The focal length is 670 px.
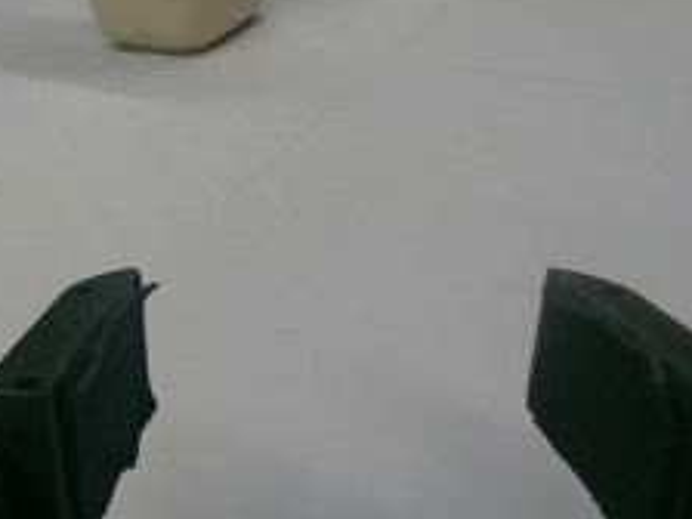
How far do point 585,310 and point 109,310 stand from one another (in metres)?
0.062

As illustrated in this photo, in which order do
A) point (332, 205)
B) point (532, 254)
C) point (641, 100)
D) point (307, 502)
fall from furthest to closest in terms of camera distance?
point (641, 100), point (332, 205), point (532, 254), point (307, 502)

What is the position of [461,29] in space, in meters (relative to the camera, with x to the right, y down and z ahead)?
(0.059, -0.119, 0.364)

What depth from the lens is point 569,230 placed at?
221 mm

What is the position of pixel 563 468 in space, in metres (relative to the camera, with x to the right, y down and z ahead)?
(0.048, 0.047, 0.152)

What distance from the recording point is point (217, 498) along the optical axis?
0.147 metres

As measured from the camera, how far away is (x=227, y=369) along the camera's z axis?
0.179 metres

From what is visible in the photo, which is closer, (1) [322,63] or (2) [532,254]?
(2) [532,254]

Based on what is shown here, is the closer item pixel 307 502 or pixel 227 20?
pixel 307 502

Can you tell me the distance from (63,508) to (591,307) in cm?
6.9

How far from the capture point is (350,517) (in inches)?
5.64

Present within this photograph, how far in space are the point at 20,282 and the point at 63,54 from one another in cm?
21.8

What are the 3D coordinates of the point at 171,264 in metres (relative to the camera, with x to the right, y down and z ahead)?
(-0.058, 0.002, 0.217)

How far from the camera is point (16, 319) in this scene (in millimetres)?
200

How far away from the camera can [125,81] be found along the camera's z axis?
1.124 feet

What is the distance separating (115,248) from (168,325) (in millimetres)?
48

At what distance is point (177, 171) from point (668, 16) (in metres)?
0.258

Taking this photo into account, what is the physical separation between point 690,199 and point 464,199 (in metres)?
0.072

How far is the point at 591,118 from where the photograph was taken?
278 millimetres

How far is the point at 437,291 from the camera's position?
201mm

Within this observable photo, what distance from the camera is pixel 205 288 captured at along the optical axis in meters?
0.207

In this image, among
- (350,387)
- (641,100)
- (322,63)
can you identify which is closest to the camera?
(350,387)

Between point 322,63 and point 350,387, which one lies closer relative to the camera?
point 350,387
